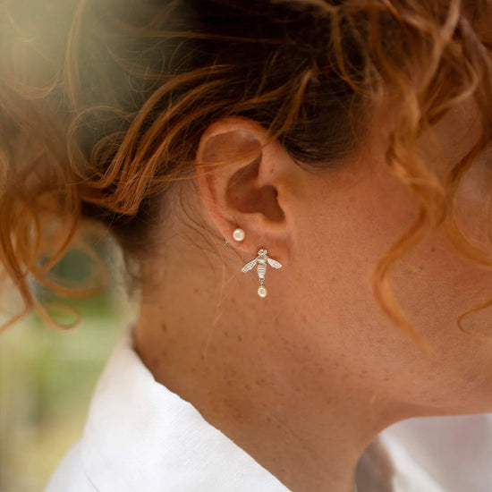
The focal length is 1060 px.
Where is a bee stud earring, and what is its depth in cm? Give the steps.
Position in the image: (261, 268)
Edge pixels: (259, 296), (262, 248)
Size in the image = √((262 − 259)² + (296 − 248)²) = 48 px
True size ≈ 2.0 cm
Depth = focal length × true size / size in the image = 1060 × 2.0 / 48 = 44.2 cm
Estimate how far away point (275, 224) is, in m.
0.43
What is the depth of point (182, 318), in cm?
46.9
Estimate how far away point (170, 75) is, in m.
0.41
